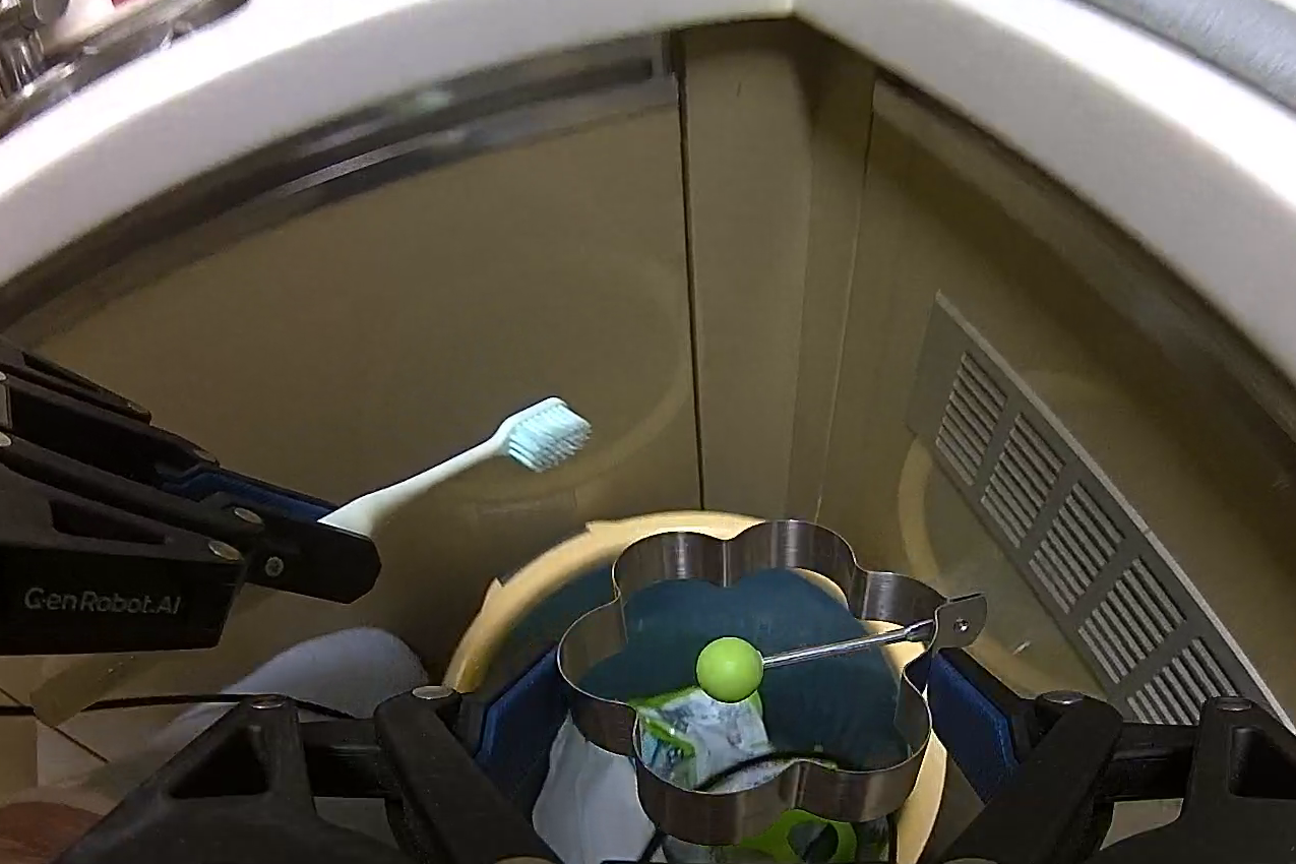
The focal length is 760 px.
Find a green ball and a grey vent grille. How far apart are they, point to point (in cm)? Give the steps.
Green ball: at (726, 667), depth: about 13.9 cm
Grey vent grille: at (1115, 594), depth: about 26.4 cm
Difference across the image: about 14.3 cm
Depth difference = 26.4 - 13.9 = 12.5 cm
Distance = sqrt(difference across the image^2 + depth difference^2) = sqrt(14.3^2 + 12.5^2) = 19.0 cm
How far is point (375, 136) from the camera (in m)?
0.251
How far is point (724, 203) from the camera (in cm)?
36.0
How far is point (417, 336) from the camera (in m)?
0.331
